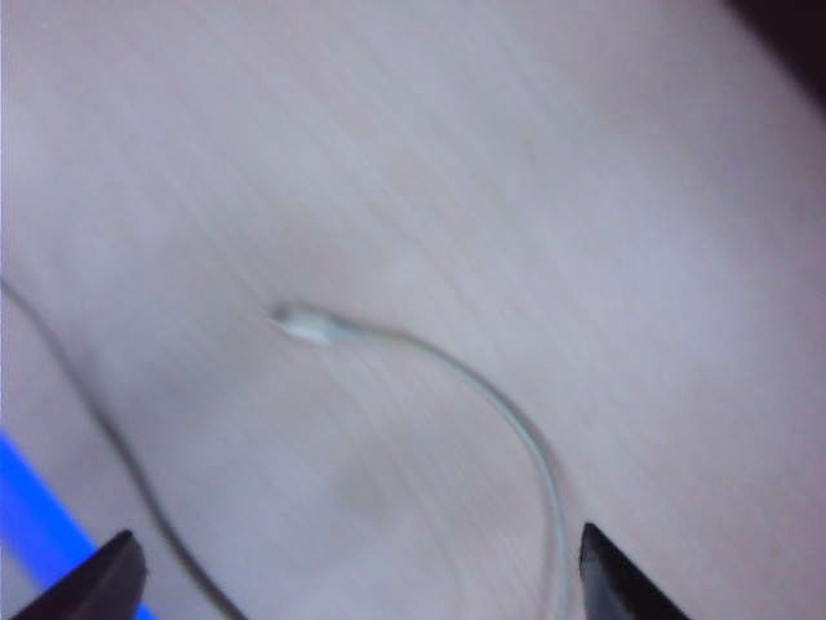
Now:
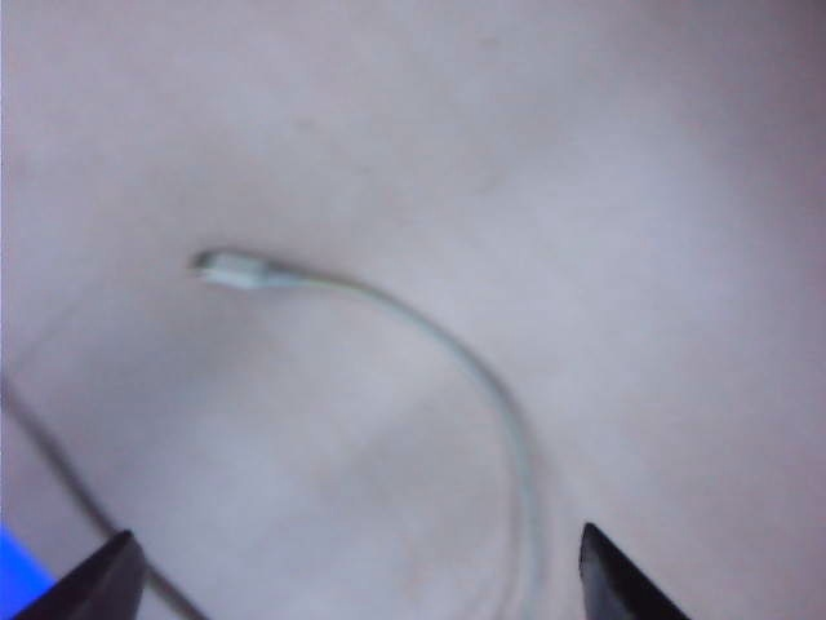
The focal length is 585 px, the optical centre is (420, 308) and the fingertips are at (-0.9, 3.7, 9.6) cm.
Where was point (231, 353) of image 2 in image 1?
[298, 392]
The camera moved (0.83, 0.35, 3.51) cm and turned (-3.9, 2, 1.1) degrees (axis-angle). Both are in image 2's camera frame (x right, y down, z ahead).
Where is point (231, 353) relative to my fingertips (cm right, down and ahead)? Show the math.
In image 1: (298, 392)
Lens distortion: small
With the camera's turn undone = (298, 392) rotated by (3.9, -2, -1.1) degrees = (279, 355)
Disparity in x = 279 - 231 = 48 px
Pixels from centre = 279 - 420 = -141 px
Depth = (focal length * move right - pixels from centre * move ahead) / disparity = (585 * 0.83 - (-141) * 3.51) / 48 = (485.55 - (-494.91)) / 48 = 980.46 / 48 = 20.4 cm
Right of the camera = (x - centre x) * depth / focal length = (231 - 420) * 20.4 / 585 = -6.6 cm
Down from the camera = (y - centre y) * depth / focal length = (353 - 308) * 20.4 / 585 = 1.6 cm
Offset = (right, down, depth) - fingertips = (-6.6, 1.6, 20.4) - (-0.9, 3.7, 9.6) = (-5.7, -2.1, 10.8) cm
Would closing now pinch that exact spot? no
